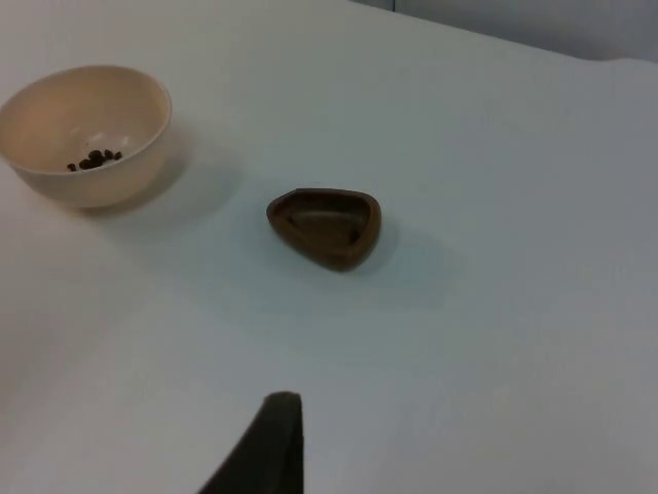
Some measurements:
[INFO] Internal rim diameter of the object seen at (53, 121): 13.7 cm
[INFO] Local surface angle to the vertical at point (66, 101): 18 deg
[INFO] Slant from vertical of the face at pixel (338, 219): 67 deg
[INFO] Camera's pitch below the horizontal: 48 deg
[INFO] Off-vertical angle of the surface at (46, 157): 33 deg
